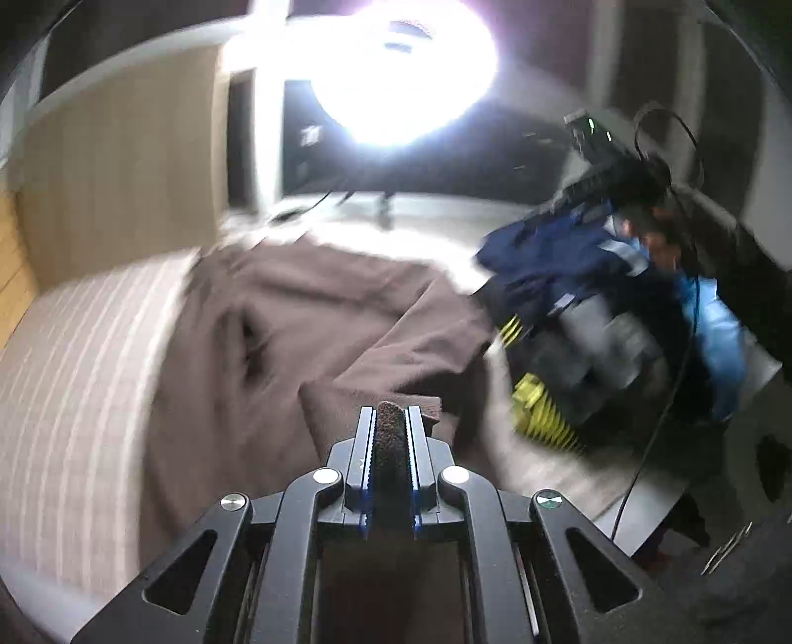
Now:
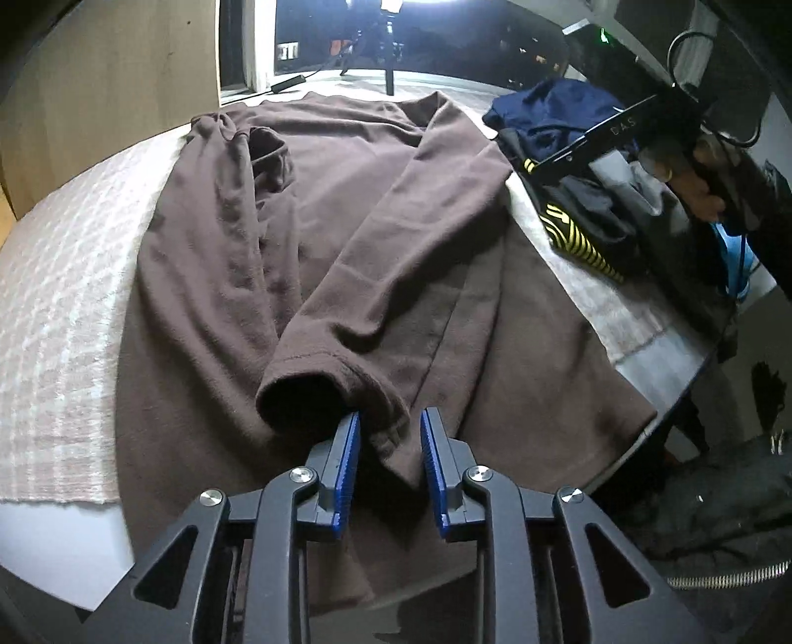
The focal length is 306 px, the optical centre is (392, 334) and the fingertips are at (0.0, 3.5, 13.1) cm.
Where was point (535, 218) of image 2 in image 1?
[505, 400]
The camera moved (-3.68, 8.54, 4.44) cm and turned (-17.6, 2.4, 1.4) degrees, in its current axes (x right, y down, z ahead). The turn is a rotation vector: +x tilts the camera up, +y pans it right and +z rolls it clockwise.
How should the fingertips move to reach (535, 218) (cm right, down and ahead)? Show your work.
Same point in image 1: (505, 400)
Lens distortion: too large to triangulate
Depth ≈ 26.4 cm
Right of the camera ≈ 14.1 cm
Down from the camera ≈ -11.5 cm
From the fingertips = (right, down, depth) - fingertips = (14.1, -11.5, 26.4) - (0.0, 3.5, 13.1) = (14.1, -15.0, 13.3) cm
If I closed now, would that point be between the fingertips? no
